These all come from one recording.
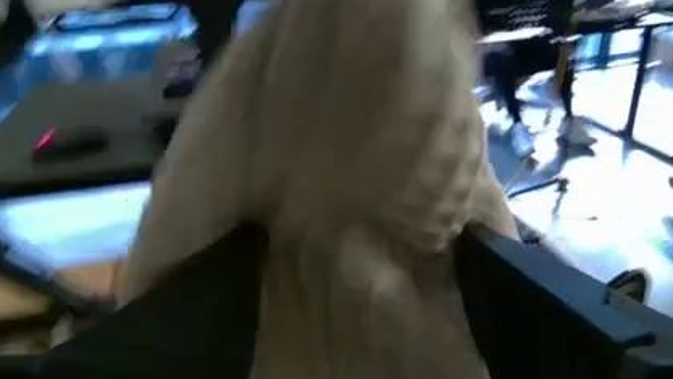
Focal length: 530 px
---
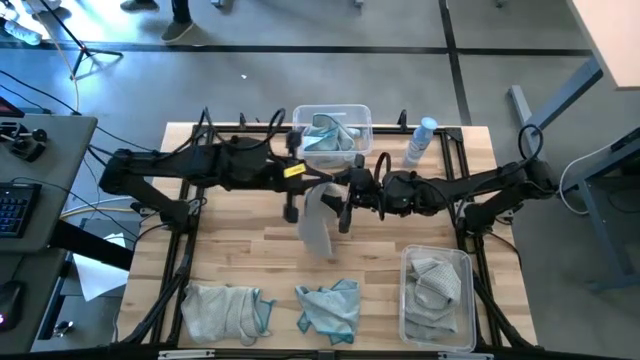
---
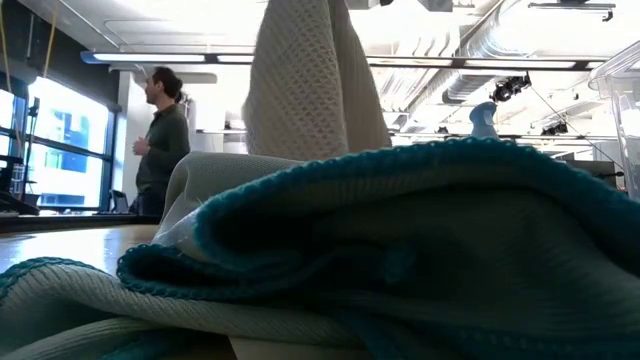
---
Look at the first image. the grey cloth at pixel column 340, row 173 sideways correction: Left 0.7 cm.
